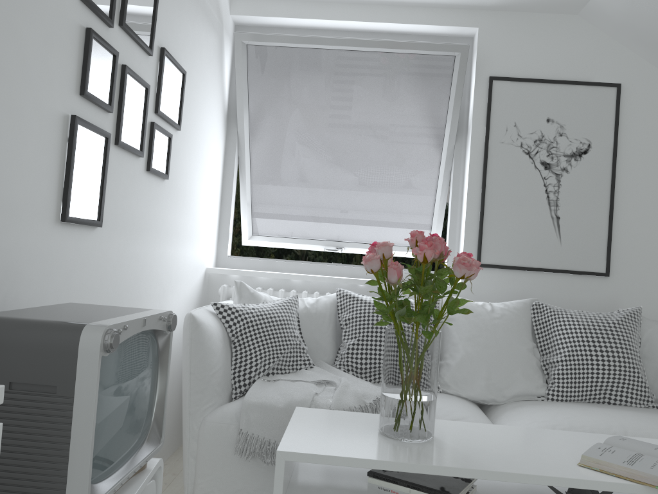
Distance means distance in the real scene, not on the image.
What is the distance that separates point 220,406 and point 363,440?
0.84 m

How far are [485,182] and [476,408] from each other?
1304 mm

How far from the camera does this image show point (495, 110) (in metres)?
3.19

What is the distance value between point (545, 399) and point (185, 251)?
5.94 feet

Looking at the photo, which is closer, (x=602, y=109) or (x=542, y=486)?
(x=542, y=486)

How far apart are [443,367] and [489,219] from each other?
97 centimetres

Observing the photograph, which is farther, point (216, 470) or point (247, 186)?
point (247, 186)

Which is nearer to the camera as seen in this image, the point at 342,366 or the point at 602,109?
the point at 342,366

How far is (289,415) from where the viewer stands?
2117mm

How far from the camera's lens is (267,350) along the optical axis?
2454 millimetres

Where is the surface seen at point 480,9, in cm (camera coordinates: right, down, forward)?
(85, -134, 322)

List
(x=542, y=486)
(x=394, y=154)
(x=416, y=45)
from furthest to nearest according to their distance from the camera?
(x=394, y=154) → (x=416, y=45) → (x=542, y=486)

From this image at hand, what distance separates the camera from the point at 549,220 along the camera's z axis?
316cm

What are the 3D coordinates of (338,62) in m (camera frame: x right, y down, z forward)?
(0.05, -1.04, 3.21)

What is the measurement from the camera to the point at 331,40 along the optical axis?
3.13m

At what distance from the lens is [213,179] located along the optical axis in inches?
126

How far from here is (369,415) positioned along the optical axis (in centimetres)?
185

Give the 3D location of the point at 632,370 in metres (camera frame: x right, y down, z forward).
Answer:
(1.35, 0.55, 2.54)

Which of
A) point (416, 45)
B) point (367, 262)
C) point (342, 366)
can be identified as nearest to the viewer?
point (367, 262)

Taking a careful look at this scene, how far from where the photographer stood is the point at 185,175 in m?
2.70

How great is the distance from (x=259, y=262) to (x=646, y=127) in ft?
7.57

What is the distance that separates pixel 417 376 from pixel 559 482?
1.41ft

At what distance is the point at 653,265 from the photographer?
3.13 m
